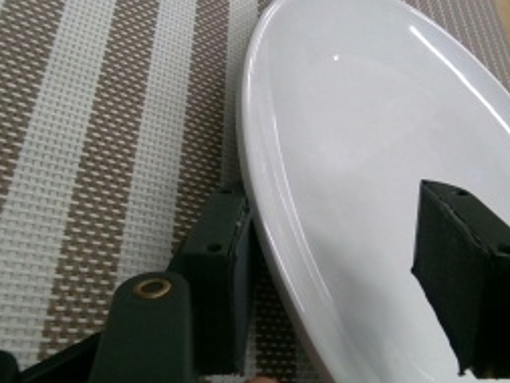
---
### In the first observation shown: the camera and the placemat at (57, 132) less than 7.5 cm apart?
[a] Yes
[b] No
b

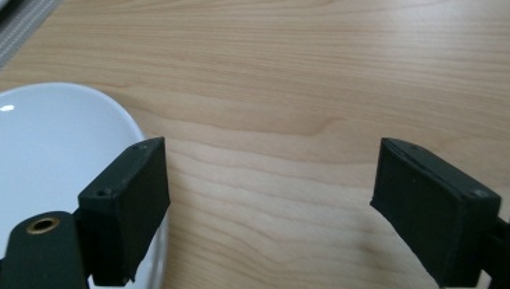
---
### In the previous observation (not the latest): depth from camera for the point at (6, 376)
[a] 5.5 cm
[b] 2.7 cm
a

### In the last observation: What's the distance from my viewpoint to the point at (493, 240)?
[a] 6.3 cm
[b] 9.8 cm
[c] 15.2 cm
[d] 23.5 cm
a

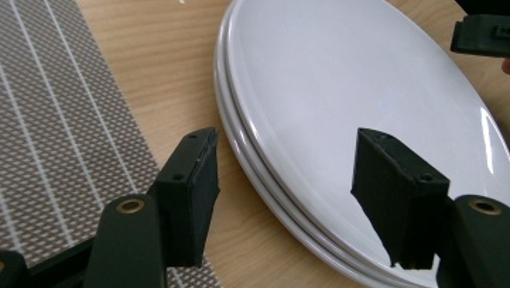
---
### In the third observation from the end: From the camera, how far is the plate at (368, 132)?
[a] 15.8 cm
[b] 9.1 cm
a

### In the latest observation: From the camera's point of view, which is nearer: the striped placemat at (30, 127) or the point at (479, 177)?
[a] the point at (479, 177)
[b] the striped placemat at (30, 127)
b

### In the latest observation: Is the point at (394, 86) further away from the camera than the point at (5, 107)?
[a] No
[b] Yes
b

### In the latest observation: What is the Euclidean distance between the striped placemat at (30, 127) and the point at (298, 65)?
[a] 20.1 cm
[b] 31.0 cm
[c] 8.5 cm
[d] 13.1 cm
d

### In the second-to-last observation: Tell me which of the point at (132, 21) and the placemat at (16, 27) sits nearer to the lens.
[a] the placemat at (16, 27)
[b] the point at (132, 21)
b

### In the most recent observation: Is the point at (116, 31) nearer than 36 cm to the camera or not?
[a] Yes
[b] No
a

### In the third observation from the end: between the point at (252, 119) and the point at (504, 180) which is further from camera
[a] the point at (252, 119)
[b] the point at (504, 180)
b

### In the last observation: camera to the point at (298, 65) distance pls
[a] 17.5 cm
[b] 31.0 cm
a

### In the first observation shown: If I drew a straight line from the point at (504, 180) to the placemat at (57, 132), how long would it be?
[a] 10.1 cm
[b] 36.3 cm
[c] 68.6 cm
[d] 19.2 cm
d

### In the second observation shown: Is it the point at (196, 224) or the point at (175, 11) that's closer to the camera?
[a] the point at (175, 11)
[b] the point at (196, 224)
b

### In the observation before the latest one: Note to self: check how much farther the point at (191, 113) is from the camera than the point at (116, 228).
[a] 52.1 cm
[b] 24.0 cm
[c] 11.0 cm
c

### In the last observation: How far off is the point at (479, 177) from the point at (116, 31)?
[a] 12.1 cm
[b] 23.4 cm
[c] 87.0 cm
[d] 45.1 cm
b

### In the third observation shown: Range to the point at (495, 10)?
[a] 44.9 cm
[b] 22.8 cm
a

